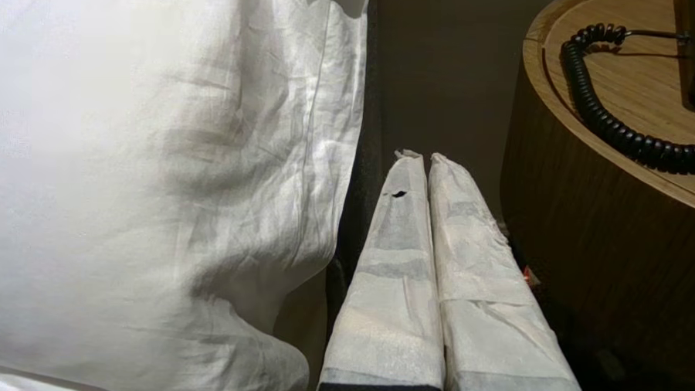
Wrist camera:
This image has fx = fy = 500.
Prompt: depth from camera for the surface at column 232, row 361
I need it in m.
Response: 0.252 m

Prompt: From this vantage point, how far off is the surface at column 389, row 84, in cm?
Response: 75.7 cm

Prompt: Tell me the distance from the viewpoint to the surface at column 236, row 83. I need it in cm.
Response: 30.3 cm

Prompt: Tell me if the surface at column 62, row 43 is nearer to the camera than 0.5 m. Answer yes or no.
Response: Yes

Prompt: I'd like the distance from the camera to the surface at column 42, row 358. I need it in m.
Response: 0.231 m

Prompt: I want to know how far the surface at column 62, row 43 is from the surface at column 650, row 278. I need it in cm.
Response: 38.1 cm

